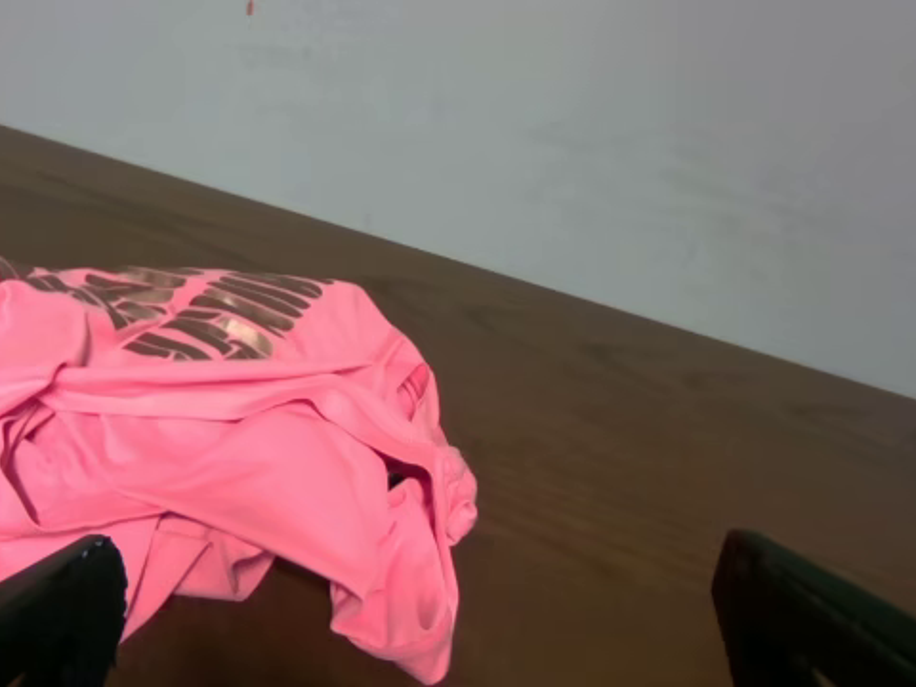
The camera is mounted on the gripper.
> Can you tell me the distance from the gripper's fingers to the garment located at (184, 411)?
The gap is 23.1 centimetres.
